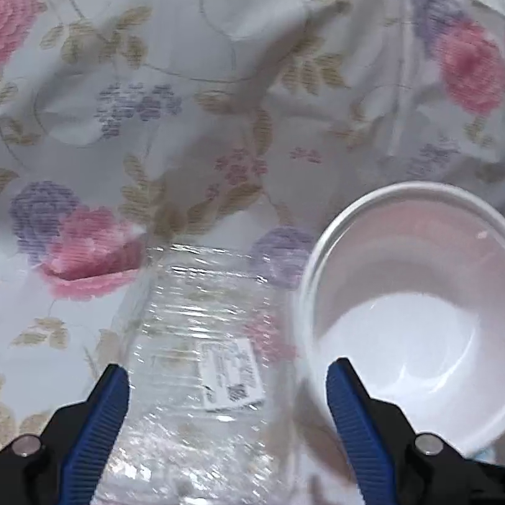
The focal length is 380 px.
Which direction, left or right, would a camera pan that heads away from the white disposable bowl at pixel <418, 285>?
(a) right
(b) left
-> b
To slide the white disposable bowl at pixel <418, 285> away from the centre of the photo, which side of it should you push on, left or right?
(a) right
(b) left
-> b
